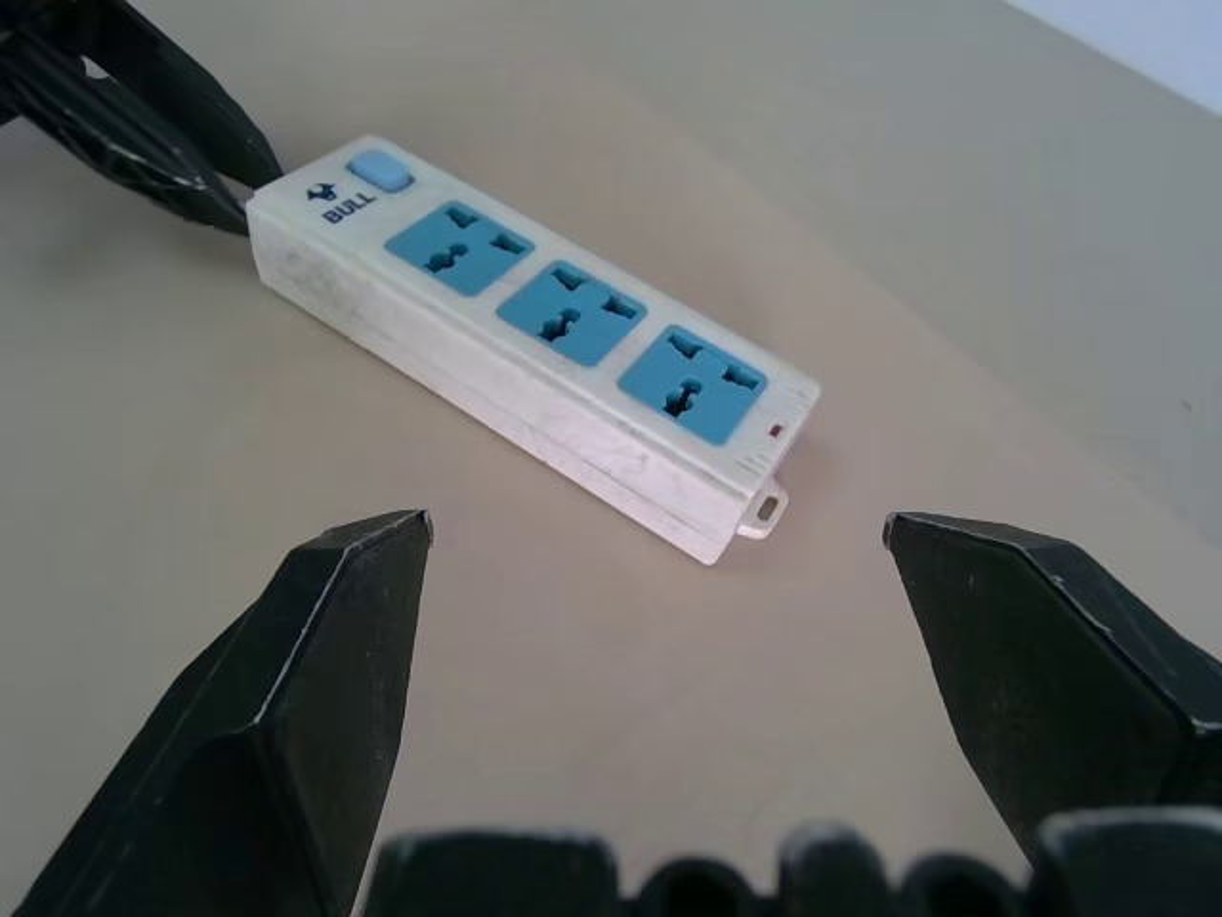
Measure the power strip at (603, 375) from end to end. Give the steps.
True size ≈ 18.2 cm
Endpoints: (284, 179), (776, 482)
Size in the image = √((776 - 284)² + (482 - 179)²) = 578 px
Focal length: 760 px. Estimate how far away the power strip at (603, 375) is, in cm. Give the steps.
Depth = focal length × true size / size in the image = 760 × 18.2 / 578 = 23.9 cm
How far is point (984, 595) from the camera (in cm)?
8.0
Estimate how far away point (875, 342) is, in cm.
31.4
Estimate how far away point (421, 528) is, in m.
0.10
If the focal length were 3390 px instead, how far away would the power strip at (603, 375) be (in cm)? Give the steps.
Depth = focal length × true size / size in the image = 3390 × 18.2 / 578 = 106.7 cm
